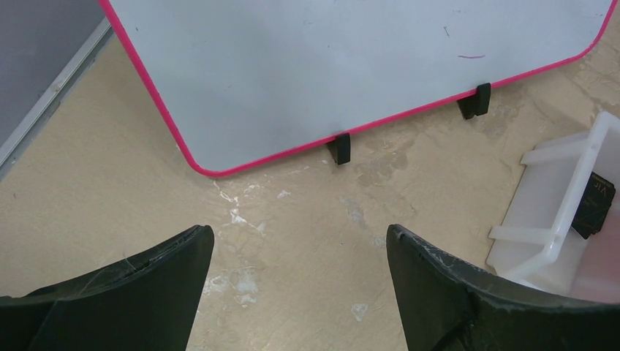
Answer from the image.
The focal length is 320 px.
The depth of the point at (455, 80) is 29 cm.
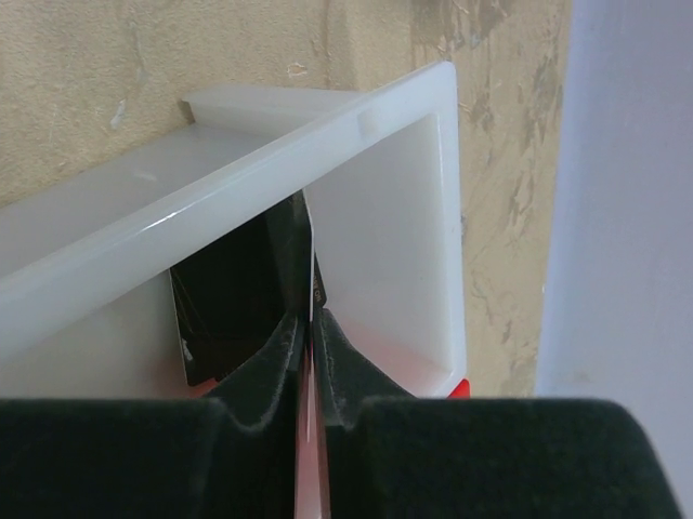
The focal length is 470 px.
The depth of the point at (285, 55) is 18 cm.
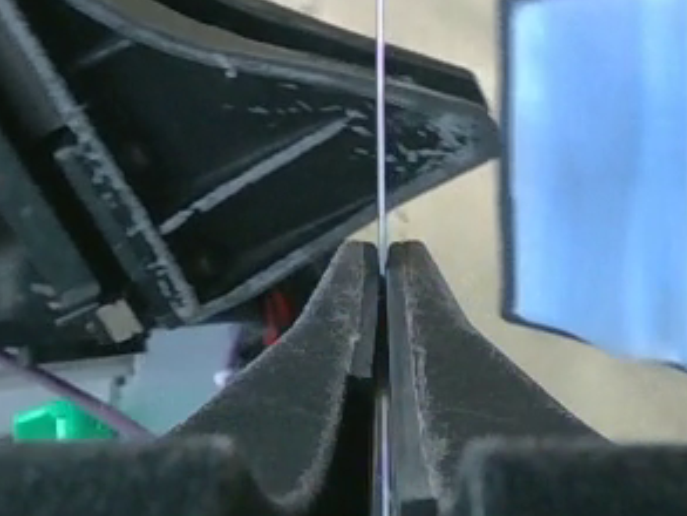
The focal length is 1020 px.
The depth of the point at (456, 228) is 36 cm.
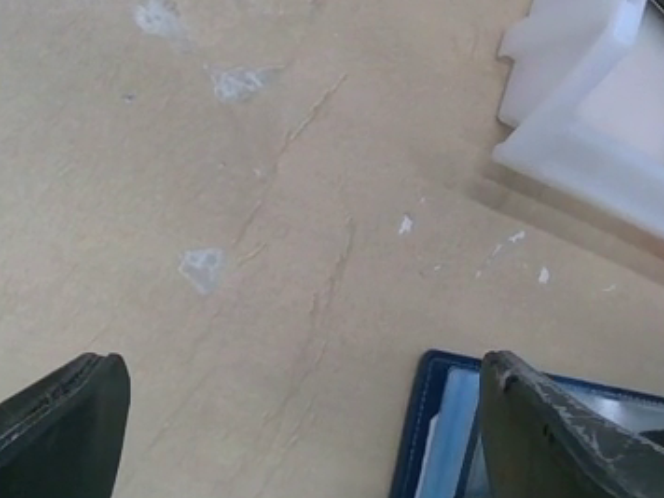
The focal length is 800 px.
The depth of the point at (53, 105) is 27 cm.
